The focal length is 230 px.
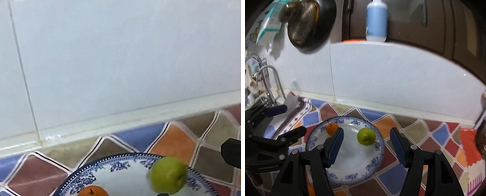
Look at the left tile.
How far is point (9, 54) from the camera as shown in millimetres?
246

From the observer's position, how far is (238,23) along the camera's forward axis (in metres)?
0.361

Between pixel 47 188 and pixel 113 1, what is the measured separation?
263mm

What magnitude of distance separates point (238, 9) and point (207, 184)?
0.301 metres

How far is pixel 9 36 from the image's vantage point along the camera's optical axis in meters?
0.237

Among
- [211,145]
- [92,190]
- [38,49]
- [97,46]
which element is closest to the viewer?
[92,190]

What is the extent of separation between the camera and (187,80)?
0.368 metres

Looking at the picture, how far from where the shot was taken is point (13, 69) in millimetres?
255

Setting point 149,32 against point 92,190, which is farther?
point 149,32

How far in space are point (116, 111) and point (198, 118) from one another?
0.475 ft

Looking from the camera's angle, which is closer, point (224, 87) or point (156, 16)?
point (156, 16)

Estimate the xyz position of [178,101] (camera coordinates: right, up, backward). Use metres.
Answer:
(0.099, -0.003, -0.380)

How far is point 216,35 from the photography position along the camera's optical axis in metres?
0.353

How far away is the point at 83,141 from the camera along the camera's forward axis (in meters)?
0.313

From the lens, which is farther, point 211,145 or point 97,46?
point 211,145

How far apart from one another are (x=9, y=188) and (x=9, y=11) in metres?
0.240

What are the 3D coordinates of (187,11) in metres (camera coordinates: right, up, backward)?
(0.104, 0.131, -0.314)

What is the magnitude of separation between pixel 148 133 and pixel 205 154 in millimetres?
107

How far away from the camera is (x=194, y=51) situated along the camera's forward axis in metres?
0.350

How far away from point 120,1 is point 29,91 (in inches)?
6.53

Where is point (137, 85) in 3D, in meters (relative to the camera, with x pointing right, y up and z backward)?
(0.025, 0.018, -0.336)

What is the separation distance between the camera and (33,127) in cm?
29.9

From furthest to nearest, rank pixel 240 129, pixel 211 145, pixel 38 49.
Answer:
pixel 240 129
pixel 211 145
pixel 38 49
